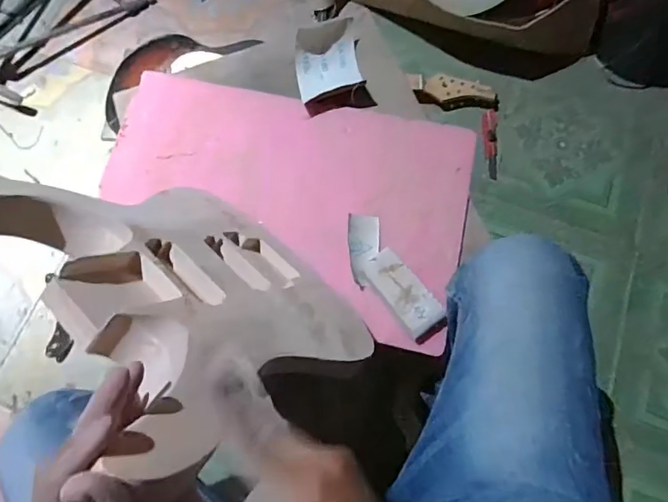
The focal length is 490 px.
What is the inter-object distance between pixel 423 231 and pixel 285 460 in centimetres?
41.6

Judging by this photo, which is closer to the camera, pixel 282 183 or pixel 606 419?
pixel 282 183

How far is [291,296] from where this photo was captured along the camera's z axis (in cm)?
51.9

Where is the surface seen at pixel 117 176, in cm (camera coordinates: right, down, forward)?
(-32.7, -11.2, 72.2)

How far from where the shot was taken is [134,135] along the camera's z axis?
2.400 ft

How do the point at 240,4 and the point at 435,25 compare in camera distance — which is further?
the point at 240,4

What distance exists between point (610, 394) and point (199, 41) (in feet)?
4.17

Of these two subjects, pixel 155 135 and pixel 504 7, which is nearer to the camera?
pixel 155 135

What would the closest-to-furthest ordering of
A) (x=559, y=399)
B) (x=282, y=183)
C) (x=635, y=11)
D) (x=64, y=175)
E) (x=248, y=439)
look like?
1. (x=248, y=439)
2. (x=559, y=399)
3. (x=282, y=183)
4. (x=635, y=11)
5. (x=64, y=175)

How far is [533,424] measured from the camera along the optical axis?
0.47 m

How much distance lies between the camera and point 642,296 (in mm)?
1075

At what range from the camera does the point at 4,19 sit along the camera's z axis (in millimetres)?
1126

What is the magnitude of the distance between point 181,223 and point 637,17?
3.543 feet

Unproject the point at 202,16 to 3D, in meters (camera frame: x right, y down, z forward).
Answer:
(-0.357, -0.636, 1.278)

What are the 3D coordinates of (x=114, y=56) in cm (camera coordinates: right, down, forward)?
(-57.9, -51.3, 123.6)

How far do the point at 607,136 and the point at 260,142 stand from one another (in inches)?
33.86

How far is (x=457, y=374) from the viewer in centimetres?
52.3

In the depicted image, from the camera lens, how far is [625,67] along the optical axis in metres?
1.13

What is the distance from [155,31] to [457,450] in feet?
4.08

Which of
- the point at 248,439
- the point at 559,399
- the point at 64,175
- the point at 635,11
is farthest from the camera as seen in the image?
the point at 64,175

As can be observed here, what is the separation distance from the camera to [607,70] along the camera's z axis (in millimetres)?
1155

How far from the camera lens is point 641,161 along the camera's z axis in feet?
3.73

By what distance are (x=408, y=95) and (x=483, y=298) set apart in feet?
1.23
